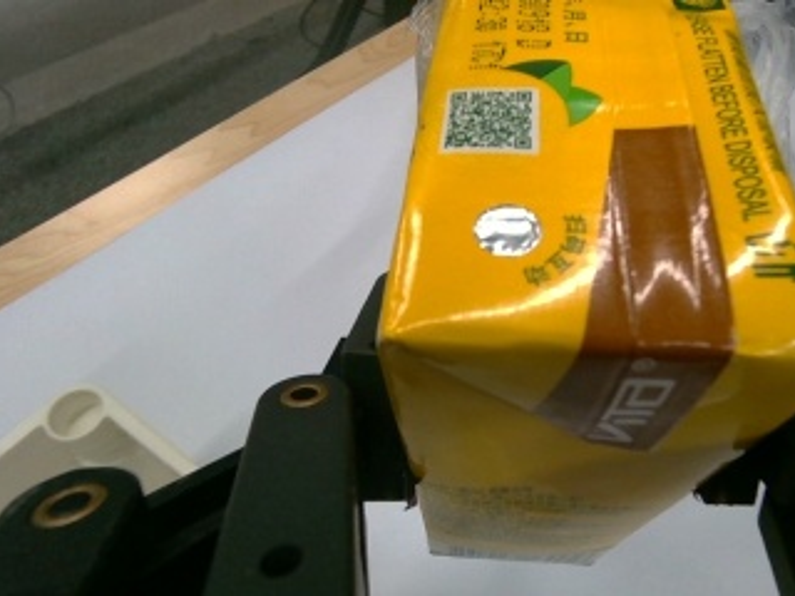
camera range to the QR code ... 6.5 centimetres
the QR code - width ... 1.1 centimetres
